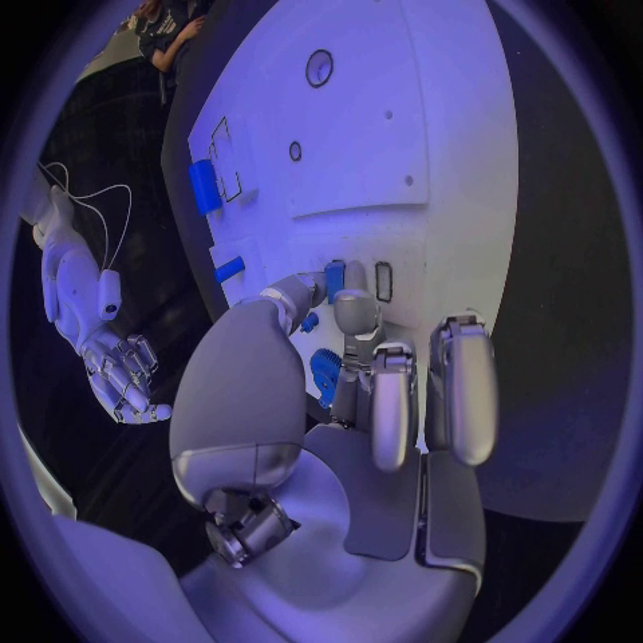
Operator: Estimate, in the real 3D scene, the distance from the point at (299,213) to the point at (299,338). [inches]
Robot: 5.2 in
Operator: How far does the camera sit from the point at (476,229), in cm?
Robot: 7.2 cm
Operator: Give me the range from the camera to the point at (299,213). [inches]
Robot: 5.3 in
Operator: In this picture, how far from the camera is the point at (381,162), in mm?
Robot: 84 mm
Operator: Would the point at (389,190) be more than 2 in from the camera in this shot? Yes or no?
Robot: yes
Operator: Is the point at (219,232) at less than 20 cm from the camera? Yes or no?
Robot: no
